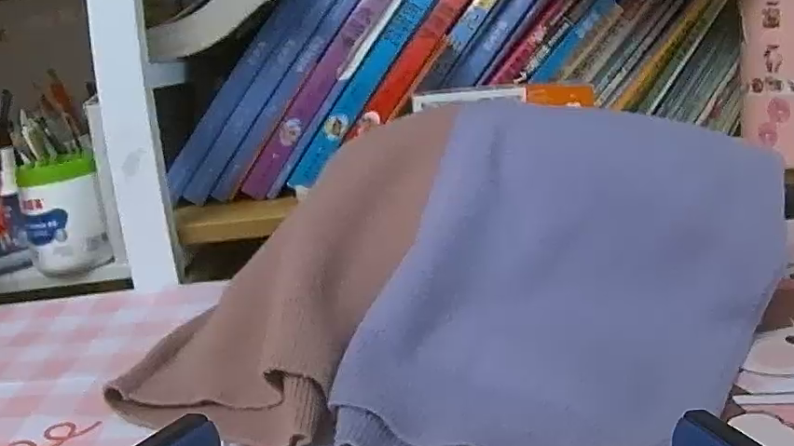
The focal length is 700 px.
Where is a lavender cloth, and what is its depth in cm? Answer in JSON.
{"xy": [584, 281], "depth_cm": 32.2}
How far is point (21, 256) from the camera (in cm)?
57.7
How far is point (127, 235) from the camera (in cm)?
50.2
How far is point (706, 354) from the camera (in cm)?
29.5
